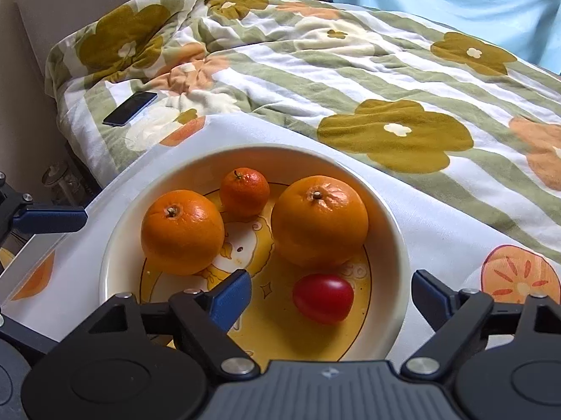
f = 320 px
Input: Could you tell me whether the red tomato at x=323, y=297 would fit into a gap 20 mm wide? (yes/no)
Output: No
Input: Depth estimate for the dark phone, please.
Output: 638 mm
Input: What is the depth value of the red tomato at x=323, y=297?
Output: 171 mm
